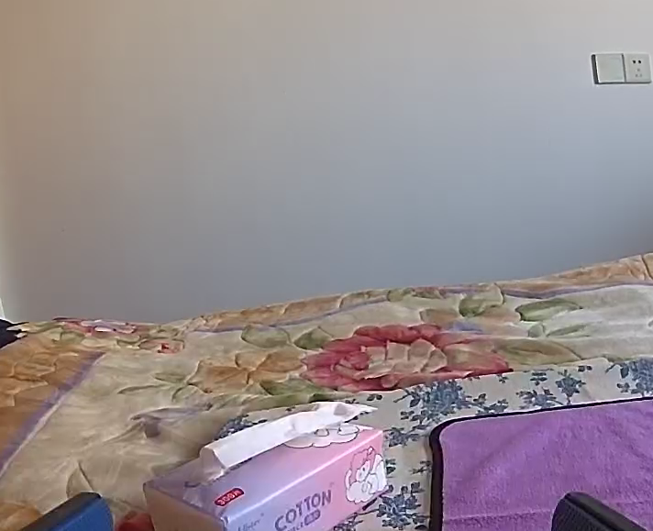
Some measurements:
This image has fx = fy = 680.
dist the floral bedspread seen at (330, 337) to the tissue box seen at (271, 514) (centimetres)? Looks like 59.0 centimetres.
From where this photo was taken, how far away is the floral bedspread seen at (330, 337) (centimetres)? About 99.0 centimetres.
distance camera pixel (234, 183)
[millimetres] Estimated at 1886 millimetres.
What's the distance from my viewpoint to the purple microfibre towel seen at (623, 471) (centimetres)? Approximately 46.1 centimetres.
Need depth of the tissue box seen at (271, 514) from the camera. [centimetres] Roughly 40.3 centimetres.
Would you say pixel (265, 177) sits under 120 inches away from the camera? Yep
